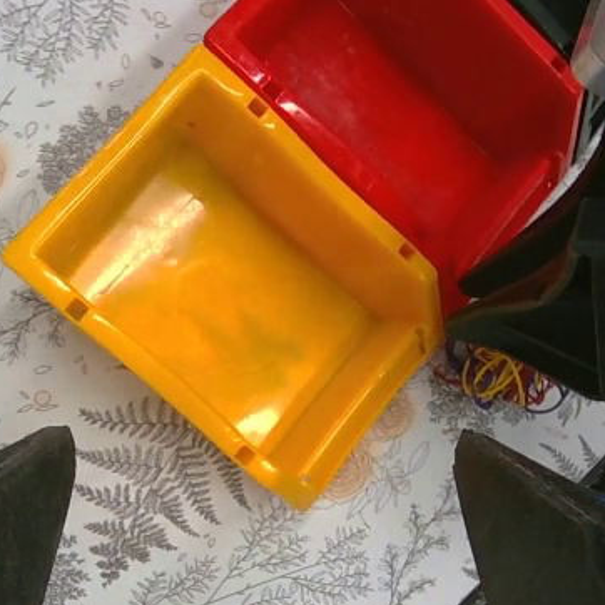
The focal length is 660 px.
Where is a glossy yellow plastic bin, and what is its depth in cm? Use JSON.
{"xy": [204, 248], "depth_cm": 33.9}
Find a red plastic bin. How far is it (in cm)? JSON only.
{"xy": [405, 69], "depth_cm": 36.0}
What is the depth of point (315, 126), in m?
0.290
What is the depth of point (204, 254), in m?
0.339
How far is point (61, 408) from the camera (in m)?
0.325
